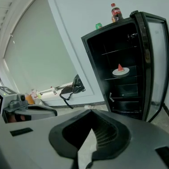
* **the red watermelon wedge at 120,70 distance from viewpoint:** 53.9 cm
* **the surface at 112,107 depth from viewpoint:** 72.4 cm
* **closer to viewer the surface at 76,79 vs the green can at 98,25:** the green can at 98,25
* **closest between the surface at 56,37 and the surface at 67,105:** the surface at 56,37
* **farther from camera (the surface at 38,63 vs the surface at 133,60):** the surface at 38,63
* **viewer distance to the surface at 66,48:** 85.1 cm
* **est. distance the red watermelon wedge at 120,70 to the green can at 98,25:** 47.7 cm
